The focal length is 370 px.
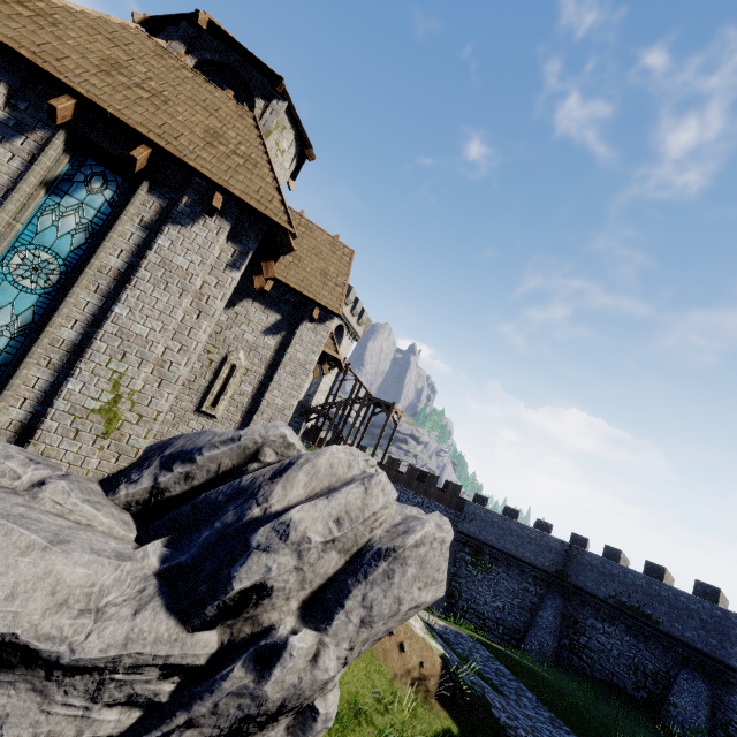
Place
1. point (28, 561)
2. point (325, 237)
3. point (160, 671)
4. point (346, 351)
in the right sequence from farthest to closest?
point (346, 351) → point (325, 237) → point (160, 671) → point (28, 561)

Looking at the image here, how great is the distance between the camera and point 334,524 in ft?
18.9

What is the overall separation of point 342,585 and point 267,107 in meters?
13.6

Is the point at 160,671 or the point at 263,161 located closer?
the point at 160,671

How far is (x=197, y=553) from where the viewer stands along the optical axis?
559 cm

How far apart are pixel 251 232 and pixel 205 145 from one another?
1873 mm

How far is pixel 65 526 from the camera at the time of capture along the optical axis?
4.88 metres

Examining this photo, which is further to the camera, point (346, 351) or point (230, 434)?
point (346, 351)

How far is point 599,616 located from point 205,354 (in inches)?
1201

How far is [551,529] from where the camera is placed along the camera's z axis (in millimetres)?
32625

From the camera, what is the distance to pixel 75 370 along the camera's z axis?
6.29 metres

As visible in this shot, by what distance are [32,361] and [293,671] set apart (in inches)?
253

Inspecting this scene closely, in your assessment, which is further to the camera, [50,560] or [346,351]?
[346,351]

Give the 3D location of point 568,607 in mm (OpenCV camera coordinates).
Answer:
(14571, 17427, 26875)

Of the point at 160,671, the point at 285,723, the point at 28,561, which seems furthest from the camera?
the point at 285,723

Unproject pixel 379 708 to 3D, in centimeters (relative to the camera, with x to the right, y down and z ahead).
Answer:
(27, 853, 923)

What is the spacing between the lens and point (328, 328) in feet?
37.8

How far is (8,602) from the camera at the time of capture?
12.8 feet

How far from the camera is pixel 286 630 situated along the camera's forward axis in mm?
5547

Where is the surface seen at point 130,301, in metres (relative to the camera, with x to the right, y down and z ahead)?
(-4.30, -1.22, 6.67)

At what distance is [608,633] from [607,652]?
104 cm

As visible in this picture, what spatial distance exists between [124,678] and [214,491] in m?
2.54

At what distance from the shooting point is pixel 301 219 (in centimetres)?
1290
